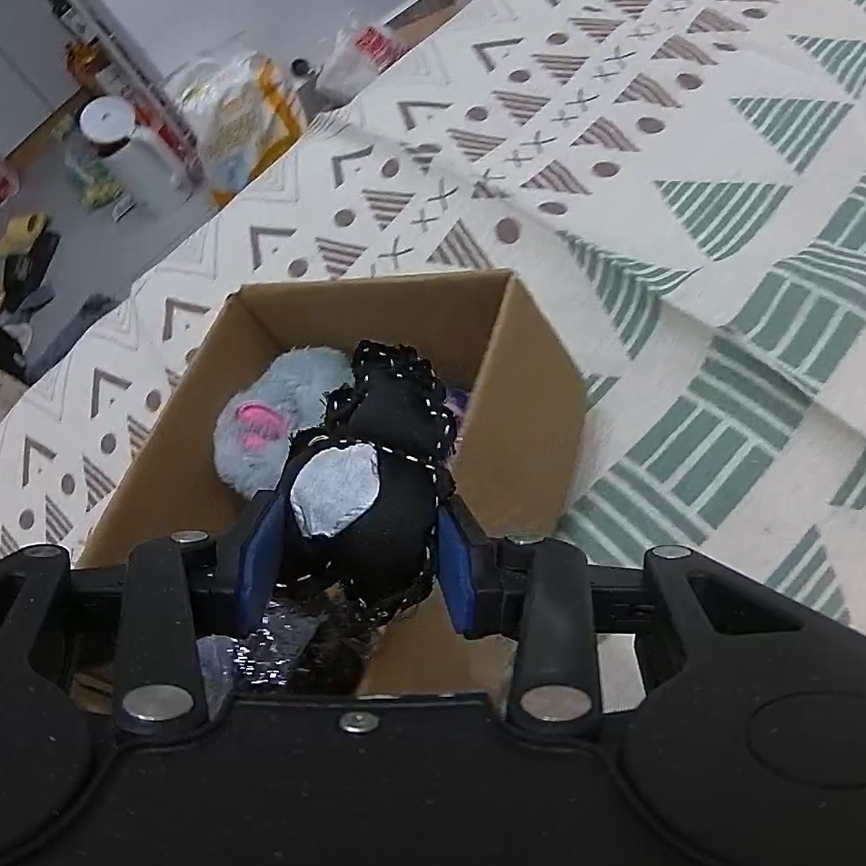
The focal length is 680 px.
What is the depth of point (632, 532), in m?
0.246
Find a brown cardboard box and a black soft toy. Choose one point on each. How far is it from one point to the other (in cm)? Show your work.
Brown cardboard box: pixel (472, 313), depth: about 25.7 cm
Black soft toy: pixel (366, 481), depth: about 13.1 cm
Gap across the image: about 5.7 cm
Depth gap = 25.7 - 13.1 = 12.6 cm
Distance = sqrt(gap across the image^2 + depth gap^2) = sqrt(5.7^2 + 12.6^2) = 13.8 cm
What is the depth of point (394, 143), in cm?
45.9
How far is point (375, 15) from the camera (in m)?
1.418
